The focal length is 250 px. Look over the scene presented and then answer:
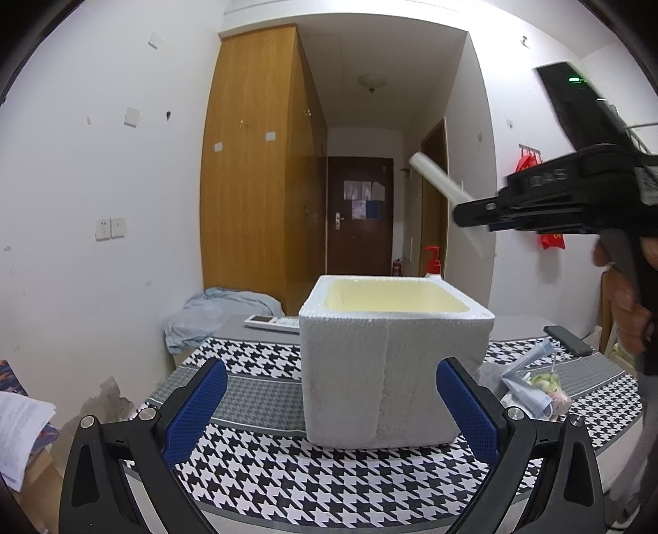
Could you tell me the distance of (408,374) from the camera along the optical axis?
207 mm

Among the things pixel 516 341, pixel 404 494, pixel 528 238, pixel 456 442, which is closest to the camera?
pixel 404 494

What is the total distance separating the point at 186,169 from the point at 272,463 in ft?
5.125

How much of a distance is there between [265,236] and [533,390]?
145.6 cm

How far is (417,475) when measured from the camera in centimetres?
19.5

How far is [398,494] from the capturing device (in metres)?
0.174

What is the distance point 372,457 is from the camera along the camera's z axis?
227 mm

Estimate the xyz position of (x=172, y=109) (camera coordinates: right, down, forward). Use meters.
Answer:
(-0.876, -0.982, 0.937)

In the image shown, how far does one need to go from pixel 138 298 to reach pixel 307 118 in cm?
191.6

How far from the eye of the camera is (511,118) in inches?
40.84

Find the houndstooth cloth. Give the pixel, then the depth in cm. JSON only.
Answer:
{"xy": [287, 472], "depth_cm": 20.4}

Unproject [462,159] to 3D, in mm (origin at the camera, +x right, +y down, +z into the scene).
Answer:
(1016, -969, 1580)

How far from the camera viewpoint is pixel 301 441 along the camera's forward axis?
0.817 ft

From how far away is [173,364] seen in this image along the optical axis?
1.195 metres

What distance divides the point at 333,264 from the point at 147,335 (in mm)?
3230

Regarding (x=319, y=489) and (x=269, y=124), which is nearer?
(x=319, y=489)

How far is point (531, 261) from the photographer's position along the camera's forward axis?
1247 mm
